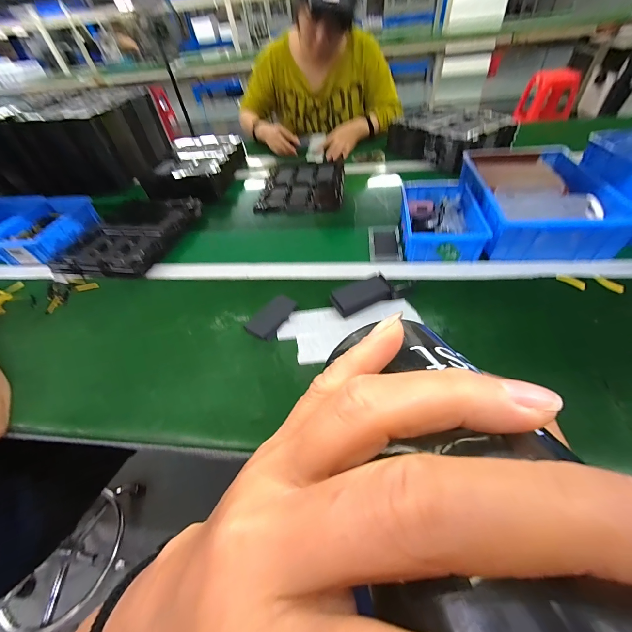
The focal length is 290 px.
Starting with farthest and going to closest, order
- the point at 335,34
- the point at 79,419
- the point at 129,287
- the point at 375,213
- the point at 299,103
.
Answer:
the point at 299,103, the point at 335,34, the point at 375,213, the point at 129,287, the point at 79,419

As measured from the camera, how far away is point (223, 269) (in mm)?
564

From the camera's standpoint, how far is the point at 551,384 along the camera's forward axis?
37.0cm

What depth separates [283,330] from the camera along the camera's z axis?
0.45 metres

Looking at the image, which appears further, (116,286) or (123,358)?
(116,286)

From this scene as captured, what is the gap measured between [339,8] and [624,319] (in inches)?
35.98

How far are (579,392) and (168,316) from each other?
0.60 m

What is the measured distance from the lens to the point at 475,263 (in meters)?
0.53

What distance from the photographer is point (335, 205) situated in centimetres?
70.0

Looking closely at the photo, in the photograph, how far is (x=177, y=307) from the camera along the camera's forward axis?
0.50 meters

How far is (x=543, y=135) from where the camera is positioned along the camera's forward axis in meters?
1.45

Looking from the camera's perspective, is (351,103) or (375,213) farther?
(351,103)

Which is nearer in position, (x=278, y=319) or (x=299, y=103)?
(x=278, y=319)

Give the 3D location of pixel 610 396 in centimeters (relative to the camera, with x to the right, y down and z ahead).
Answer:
(35.0, 9.6, 33.9)

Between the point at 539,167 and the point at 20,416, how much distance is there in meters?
1.01

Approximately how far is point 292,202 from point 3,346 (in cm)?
61.7

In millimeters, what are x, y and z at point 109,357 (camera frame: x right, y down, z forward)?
(-318, 65, 441)

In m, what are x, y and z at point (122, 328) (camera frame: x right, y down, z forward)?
(-0.327, 0.021, 0.483)

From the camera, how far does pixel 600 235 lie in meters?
0.47

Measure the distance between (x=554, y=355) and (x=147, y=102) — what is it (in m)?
1.28

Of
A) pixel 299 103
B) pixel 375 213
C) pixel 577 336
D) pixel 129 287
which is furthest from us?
pixel 299 103

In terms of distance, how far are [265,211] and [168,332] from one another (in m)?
0.40

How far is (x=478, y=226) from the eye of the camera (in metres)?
0.52
